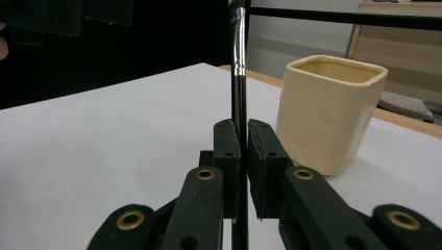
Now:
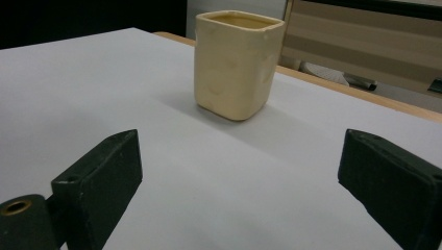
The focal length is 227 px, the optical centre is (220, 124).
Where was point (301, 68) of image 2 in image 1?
hidden
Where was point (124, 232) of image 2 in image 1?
out of view
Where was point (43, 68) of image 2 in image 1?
[130, 106]
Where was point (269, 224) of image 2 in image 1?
out of view
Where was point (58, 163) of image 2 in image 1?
hidden
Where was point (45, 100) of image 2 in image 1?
[134, 141]
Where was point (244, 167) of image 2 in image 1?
hidden
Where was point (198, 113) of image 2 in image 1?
hidden
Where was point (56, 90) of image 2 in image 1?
[142, 130]
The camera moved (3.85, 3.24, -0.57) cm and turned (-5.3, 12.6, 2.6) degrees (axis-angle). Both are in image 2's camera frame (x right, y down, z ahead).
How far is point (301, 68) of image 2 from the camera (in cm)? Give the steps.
Same point in image 1: hidden, so can't triangulate
Depth by eye ≈ 188.6 cm
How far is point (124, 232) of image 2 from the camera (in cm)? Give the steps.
Same point in image 1: out of view, so can't triangulate
Depth by eye ≈ 15.7 cm
